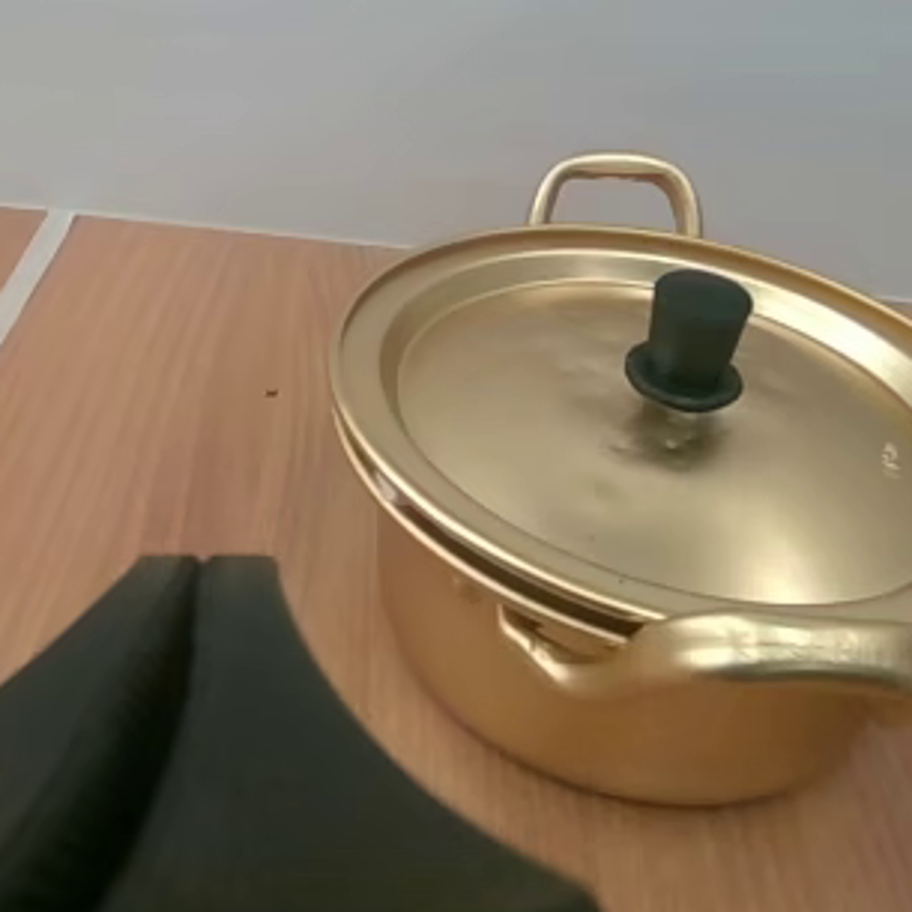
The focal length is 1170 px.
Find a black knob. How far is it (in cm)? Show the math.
Location: (689, 339)
Edges: (677, 411), (698, 269)
Span in pixels = sqrt((698 - 677)**2 + (411 - 269)**2) = 144 px
True span ~ 3.4 cm
Depth = focal length * true span / span in pixels = 1170 * 3.4 / 144 = 27.6 cm
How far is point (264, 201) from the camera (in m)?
0.496
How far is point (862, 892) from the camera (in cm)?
25.3
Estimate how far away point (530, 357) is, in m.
0.291
